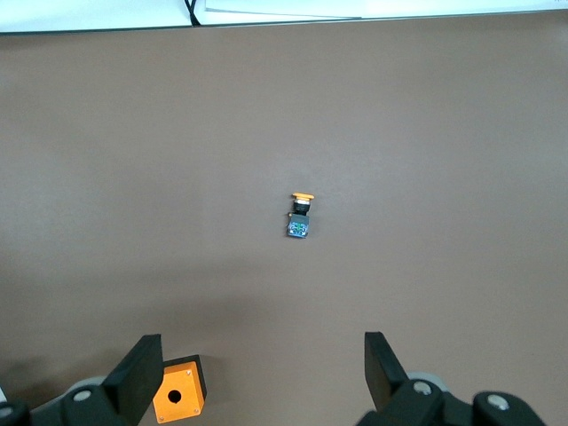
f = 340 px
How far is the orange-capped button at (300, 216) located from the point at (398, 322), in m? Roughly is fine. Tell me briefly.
0.27 meters or so.
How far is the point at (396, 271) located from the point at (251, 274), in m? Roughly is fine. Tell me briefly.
0.27 meters or so.
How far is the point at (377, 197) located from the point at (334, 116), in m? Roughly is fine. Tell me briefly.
0.17 meters or so.
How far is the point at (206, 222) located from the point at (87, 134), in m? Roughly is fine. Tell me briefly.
0.27 meters or so.
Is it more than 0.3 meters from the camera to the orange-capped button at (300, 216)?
yes
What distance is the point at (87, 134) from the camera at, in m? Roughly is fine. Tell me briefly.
About 0.61 meters from the camera.
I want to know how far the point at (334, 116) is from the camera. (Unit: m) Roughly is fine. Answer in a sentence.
It's about 0.63 meters away.
